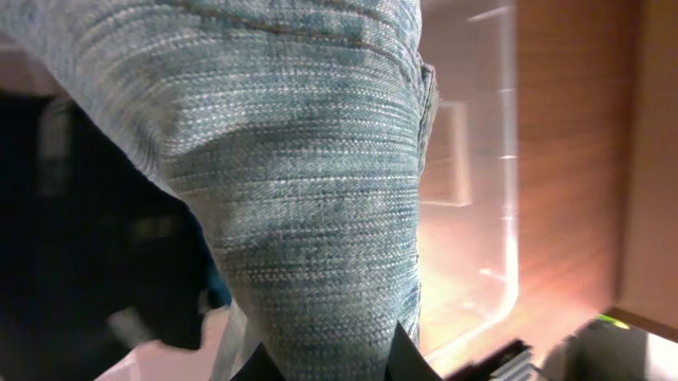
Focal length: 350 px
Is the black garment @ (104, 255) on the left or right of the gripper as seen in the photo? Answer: Left, as far as I can tell.
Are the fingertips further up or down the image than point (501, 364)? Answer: The fingertips are further up in the image.
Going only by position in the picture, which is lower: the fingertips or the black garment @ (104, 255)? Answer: In the picture, the fingertips appear lower than the black garment @ (104, 255).
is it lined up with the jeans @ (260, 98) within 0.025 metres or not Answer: No
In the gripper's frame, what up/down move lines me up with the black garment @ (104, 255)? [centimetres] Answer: Go 5.1 centimetres down.
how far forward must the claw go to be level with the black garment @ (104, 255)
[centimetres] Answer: 9.3 centimetres more.
